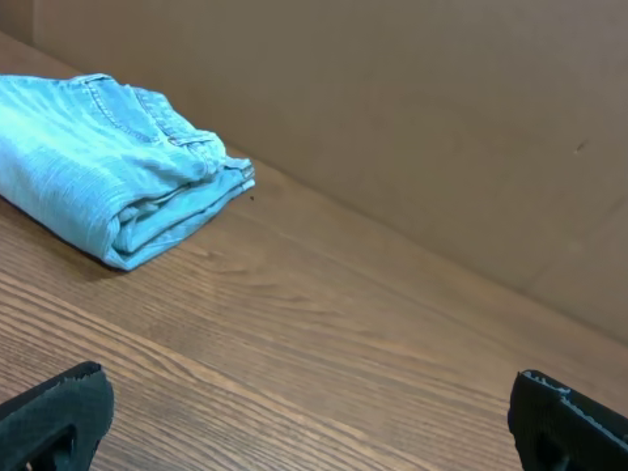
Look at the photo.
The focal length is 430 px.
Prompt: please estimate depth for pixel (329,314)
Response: About 400 mm

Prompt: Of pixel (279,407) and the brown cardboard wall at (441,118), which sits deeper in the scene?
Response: The brown cardboard wall at (441,118)

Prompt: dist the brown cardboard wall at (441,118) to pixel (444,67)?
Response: About 62 mm

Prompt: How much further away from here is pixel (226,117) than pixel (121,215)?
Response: About 292 mm

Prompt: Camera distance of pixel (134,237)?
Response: About 325 mm

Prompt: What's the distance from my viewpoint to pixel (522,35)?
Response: About 476 mm

